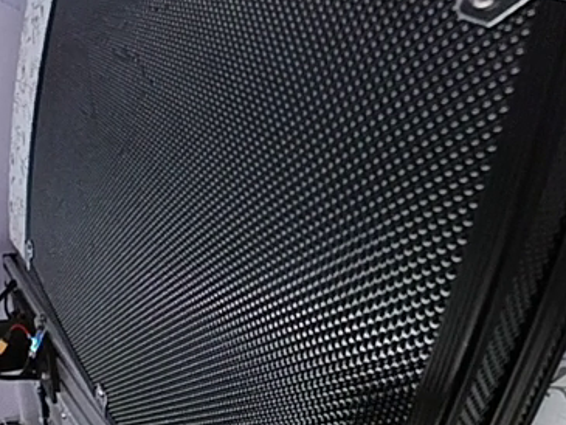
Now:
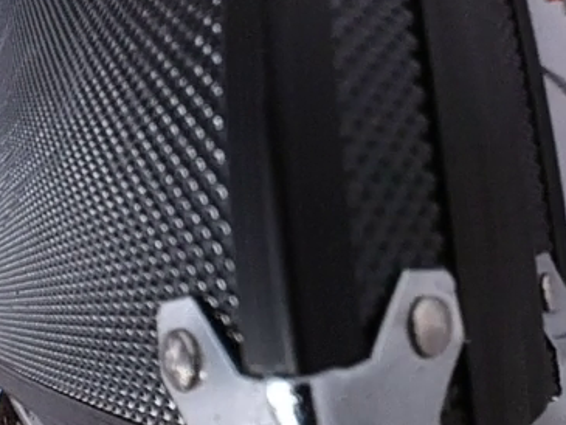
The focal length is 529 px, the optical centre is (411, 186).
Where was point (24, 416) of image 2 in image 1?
[63, 352]
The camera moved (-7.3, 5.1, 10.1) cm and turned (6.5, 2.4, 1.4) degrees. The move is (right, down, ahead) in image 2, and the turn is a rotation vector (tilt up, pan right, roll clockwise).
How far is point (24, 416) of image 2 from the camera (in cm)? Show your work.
Match in image 1: (63, 352)
Lens distortion: too large to triangulate
Estimated depth ≈ 29.2 cm
